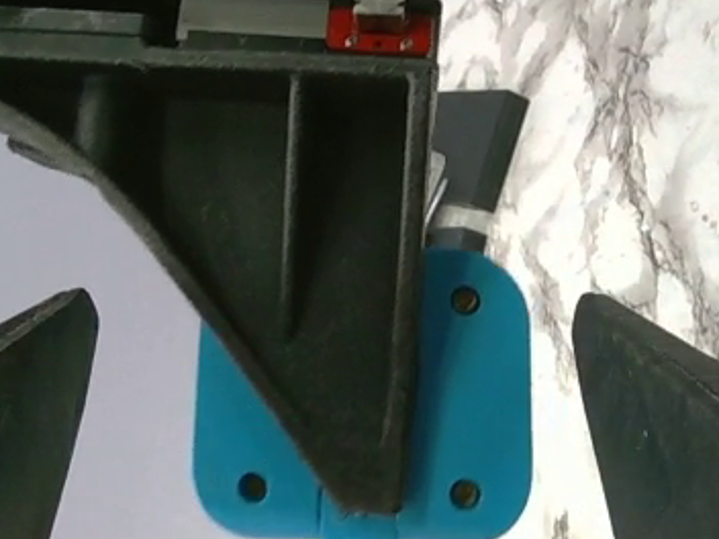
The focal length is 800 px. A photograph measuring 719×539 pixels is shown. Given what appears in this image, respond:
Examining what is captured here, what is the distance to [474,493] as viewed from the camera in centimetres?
15.1

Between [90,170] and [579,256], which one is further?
[579,256]

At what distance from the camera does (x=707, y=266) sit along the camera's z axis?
1.557 ft

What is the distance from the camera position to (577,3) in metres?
0.64

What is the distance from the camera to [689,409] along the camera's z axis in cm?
9.6

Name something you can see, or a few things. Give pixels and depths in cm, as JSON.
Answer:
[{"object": "plug", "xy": [487, 407], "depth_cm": 14.9}]

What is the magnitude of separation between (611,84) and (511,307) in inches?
18.92

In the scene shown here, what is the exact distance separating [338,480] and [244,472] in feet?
0.06

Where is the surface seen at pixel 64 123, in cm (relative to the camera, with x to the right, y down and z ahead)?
(-5.5, -2.7, 14.8)

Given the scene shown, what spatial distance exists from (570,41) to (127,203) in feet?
1.83

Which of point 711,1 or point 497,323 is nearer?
point 497,323

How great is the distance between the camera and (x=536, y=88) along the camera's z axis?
65.5 centimetres

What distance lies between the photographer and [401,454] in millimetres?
146

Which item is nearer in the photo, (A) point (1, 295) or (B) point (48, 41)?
(B) point (48, 41)

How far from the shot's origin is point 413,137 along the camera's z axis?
0.14m

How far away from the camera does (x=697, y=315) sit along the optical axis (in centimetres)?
47.2

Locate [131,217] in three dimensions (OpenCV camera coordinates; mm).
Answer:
(-42, -10, 147)
